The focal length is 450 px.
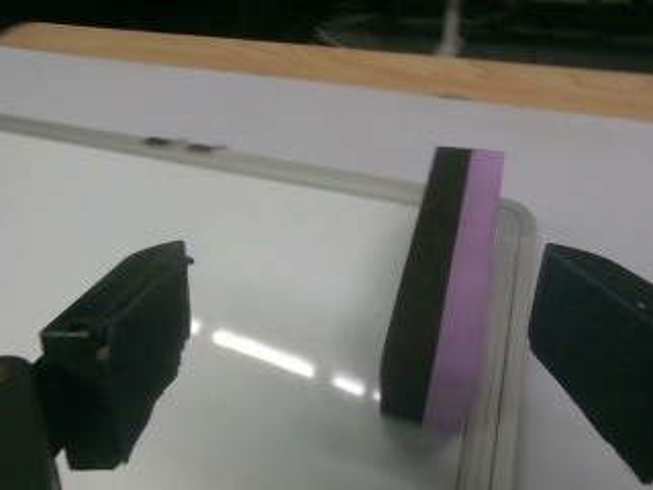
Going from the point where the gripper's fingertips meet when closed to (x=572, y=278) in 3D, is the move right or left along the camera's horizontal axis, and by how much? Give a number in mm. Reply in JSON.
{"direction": "right", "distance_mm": 39}

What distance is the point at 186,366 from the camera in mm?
187

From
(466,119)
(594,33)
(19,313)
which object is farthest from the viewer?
(594,33)

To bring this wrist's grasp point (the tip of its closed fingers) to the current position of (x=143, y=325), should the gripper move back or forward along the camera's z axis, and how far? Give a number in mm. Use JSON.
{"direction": "back", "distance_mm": 40}

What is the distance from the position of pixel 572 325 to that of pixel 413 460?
0.320 feet

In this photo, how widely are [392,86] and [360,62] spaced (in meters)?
0.054

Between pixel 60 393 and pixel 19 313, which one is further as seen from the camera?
pixel 19 313

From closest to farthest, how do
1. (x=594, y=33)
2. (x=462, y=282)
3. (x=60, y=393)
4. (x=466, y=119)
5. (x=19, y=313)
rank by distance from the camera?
(x=60, y=393)
(x=462, y=282)
(x=19, y=313)
(x=466, y=119)
(x=594, y=33)

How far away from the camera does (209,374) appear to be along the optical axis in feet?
0.604

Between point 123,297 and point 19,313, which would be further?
point 19,313

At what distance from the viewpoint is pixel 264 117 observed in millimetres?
319

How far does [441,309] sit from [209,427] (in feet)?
0.329

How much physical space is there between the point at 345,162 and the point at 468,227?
0.131 meters

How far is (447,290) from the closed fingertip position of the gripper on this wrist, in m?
0.046

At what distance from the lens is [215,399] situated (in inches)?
6.96

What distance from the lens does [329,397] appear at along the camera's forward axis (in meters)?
0.174

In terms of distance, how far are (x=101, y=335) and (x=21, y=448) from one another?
0.057 ft

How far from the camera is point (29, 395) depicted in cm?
5.5

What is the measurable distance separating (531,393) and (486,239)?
6.8 cm

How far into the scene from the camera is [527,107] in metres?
0.304

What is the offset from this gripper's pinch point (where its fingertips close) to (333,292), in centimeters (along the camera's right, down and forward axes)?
(-0.3, 1.6, 9.2)

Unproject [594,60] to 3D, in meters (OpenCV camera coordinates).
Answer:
(0.913, -0.629, 1.522)

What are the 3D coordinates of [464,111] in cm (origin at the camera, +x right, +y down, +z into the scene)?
(9.5, -9.2, 30.7)

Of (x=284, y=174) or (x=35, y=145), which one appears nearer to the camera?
(x=284, y=174)

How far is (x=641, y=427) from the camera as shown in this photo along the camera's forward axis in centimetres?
7.0

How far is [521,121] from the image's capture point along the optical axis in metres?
0.293

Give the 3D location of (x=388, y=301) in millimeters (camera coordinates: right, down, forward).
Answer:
(28, 25, 200)
